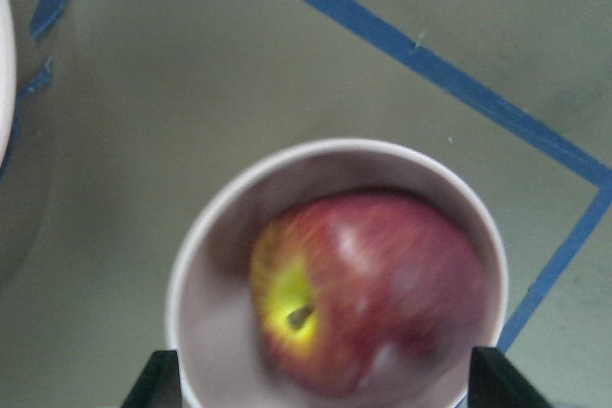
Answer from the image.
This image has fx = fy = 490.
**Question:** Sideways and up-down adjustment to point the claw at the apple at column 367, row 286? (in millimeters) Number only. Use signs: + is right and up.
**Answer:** (+14, +27)

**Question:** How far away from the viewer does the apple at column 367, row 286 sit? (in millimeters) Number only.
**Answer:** 153

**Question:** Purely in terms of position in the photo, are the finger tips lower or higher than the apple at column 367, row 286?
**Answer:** lower

